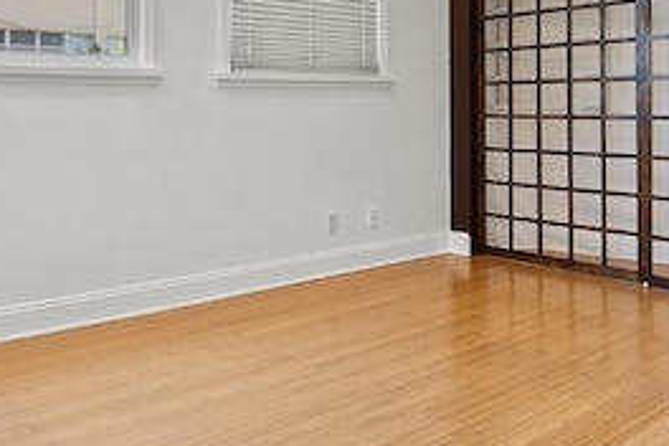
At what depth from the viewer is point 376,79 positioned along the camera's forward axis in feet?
15.6

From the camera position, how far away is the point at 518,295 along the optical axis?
4.13 metres

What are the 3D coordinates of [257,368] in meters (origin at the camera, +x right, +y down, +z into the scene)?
(-0.28, 0.53, 3.13)

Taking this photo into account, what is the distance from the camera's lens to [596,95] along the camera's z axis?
176 inches

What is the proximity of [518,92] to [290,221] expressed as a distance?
1660mm

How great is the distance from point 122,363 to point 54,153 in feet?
3.34

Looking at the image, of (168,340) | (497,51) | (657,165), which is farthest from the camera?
(497,51)

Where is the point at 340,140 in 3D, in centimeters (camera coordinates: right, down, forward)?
(5, -49, 465)

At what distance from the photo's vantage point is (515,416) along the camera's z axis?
2.56 metres

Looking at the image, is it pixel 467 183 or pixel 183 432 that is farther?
pixel 467 183

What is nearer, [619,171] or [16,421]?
[16,421]

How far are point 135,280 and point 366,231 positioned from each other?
148 cm

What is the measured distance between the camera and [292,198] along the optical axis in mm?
4467

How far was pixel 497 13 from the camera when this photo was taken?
16.1 ft

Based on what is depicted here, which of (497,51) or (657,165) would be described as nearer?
(657,165)

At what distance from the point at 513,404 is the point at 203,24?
2431 millimetres

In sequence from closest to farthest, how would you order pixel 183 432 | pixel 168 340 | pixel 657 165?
1. pixel 183 432
2. pixel 168 340
3. pixel 657 165

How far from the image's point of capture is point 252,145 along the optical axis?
4261mm

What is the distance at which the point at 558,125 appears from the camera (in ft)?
15.2

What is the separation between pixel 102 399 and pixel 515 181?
9.79 feet

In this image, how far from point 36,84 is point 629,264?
10.4ft

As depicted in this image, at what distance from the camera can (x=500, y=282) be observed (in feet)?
14.5

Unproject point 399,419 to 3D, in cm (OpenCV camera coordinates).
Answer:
(21, 60, 260)
